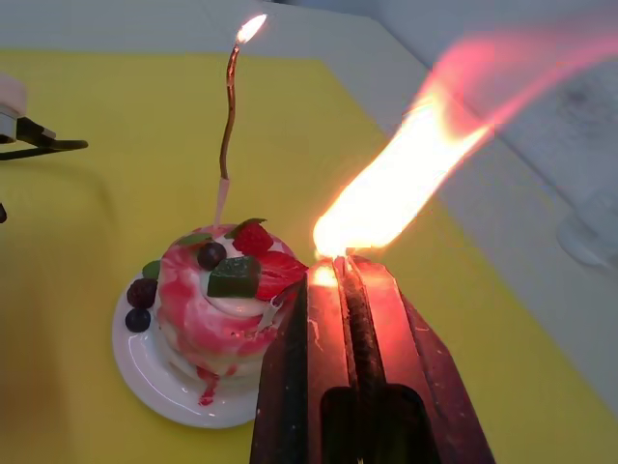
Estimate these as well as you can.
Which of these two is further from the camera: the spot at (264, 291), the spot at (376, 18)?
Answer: The spot at (376, 18)
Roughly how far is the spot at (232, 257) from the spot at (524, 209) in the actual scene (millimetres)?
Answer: ~446 mm
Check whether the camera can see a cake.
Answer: Yep
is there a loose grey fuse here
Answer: Nope
